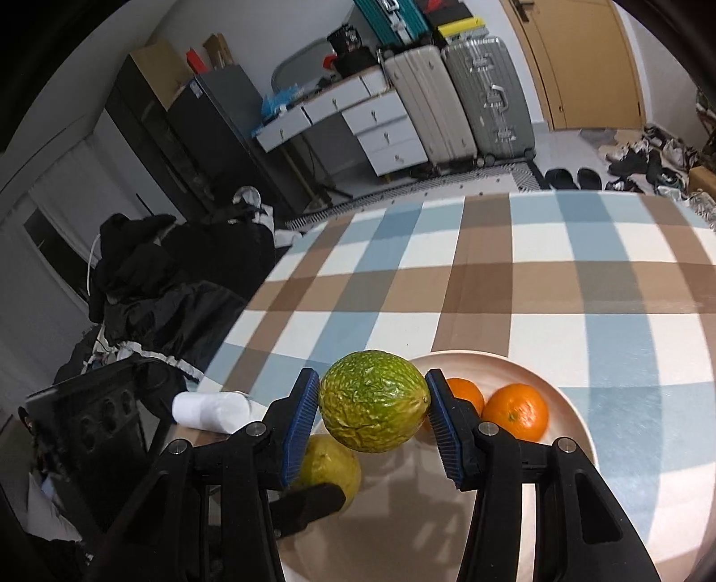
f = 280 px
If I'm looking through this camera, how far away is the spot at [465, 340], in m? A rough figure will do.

0.23 m.

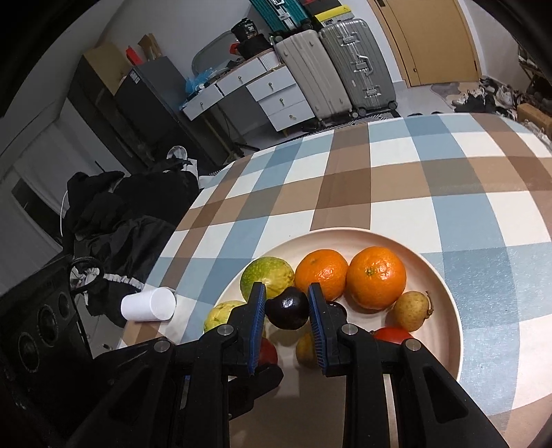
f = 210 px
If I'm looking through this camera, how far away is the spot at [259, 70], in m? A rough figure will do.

1.21 m.

